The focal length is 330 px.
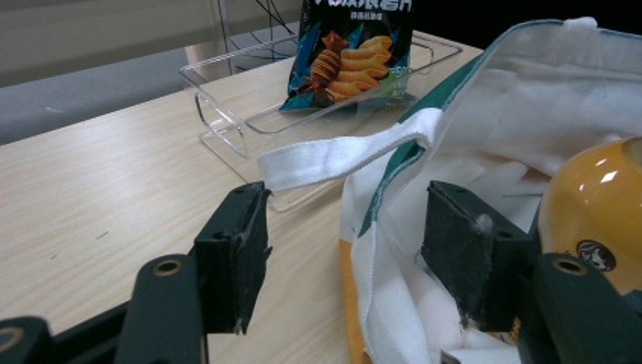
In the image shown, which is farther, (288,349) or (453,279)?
(288,349)

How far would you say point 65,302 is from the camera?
21.3cm

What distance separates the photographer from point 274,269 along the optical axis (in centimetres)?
23.3

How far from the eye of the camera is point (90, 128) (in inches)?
14.69

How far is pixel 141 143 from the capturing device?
349mm

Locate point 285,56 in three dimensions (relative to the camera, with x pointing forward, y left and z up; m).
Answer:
(0.403, 0.042, 0.152)

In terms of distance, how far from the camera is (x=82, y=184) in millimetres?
301

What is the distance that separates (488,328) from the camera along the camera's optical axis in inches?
2.94

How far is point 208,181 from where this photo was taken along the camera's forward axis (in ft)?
0.996

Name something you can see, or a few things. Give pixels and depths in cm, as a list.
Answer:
- orange bottle [598,205]: 10.8 cm
- white tote bag [485,129]: 26.1 cm

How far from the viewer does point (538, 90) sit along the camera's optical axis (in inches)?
9.72

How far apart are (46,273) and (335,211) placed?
21.4 cm

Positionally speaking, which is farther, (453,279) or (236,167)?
(236,167)

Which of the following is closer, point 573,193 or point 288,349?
point 573,193

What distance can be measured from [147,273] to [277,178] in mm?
103

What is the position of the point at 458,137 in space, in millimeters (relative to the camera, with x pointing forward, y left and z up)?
(262, -111, 35)

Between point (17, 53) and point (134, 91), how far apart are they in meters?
0.700

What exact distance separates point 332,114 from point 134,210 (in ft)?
0.605
